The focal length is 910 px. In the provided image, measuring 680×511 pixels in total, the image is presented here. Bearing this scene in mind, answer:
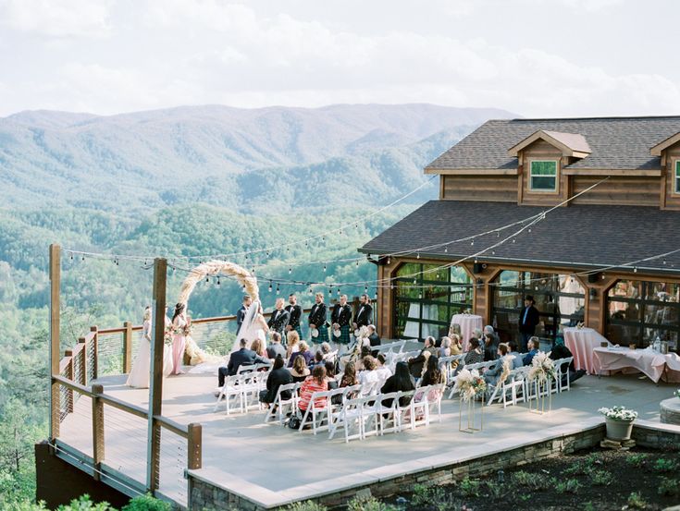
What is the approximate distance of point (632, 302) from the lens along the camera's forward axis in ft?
63.3

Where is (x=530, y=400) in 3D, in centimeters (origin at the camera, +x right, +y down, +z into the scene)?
(340, 259, 1616)

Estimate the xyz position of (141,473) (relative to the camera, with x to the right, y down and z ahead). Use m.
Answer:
(-2.77, 3.04, 12.62)

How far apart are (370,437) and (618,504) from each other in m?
4.64

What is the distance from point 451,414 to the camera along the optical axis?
1545cm

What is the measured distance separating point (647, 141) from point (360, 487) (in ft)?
49.6

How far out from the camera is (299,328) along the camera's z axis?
2073 cm

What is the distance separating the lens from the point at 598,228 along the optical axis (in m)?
20.8

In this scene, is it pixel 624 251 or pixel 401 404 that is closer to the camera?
pixel 401 404

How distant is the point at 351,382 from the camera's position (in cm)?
1446

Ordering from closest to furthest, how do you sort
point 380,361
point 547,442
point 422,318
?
point 547,442 → point 380,361 → point 422,318

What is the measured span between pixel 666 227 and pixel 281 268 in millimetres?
54011

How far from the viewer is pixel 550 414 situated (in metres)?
15.3

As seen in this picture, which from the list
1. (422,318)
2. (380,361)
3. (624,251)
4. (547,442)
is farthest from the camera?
(422,318)

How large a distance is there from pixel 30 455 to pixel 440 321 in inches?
1325

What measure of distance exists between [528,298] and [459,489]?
9684 mm

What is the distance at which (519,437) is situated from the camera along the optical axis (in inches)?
501

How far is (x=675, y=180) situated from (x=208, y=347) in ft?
39.8

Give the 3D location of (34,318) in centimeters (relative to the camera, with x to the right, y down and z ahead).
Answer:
(-2687, 554, 7975)

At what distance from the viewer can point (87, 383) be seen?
1772cm

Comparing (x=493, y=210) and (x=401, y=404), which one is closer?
(x=401, y=404)

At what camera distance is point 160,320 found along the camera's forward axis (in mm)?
12086

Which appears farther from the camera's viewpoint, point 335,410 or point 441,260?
point 441,260
